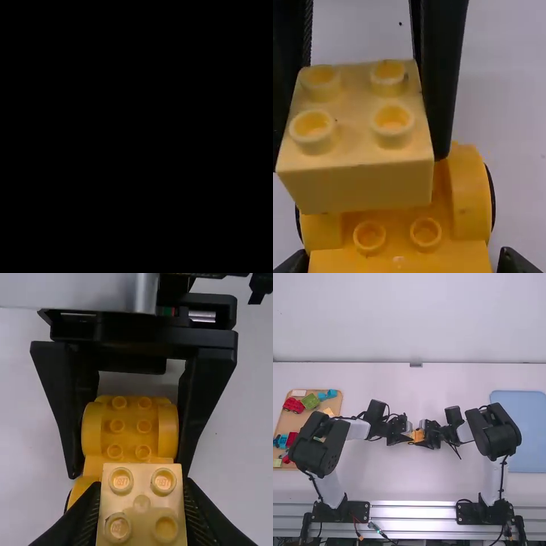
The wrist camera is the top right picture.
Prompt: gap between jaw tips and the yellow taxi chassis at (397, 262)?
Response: 15 mm

